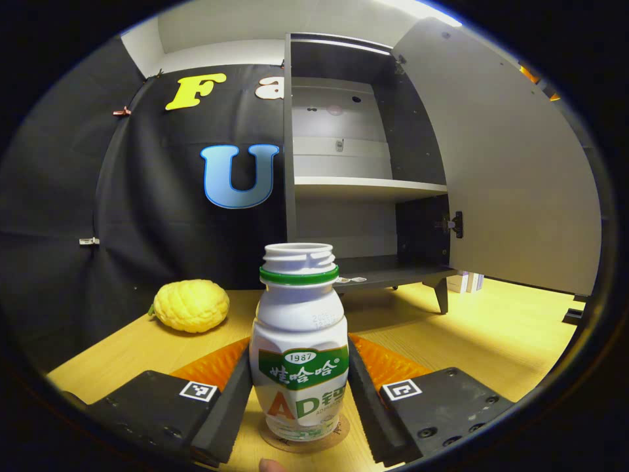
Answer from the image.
Input: Can you tell if the surface at <395, 255> is closer to the camera than the surface at <309, 248>?
(A) Yes
(B) No
Output: (B)
Input: Can you tell if the surface at <280, 333> is closer to the camera than the surface at <295, 90>?
(A) No
(B) Yes
Output: (B)
Input: How far is the surface at <198, 236> from me, looking through this camera?
(A) 372 millimetres
(B) 701 millimetres
Output: (B)
Input: The surface at <139, 162> is how far from the camera?
(A) 2182 millimetres
(B) 609 millimetres
(C) 1152 millimetres
Output: (B)
Input: Camera distance of the surface at <208, 250>?
(A) 410 millimetres
(B) 711 millimetres
(C) 1233 millimetres
Output: (B)
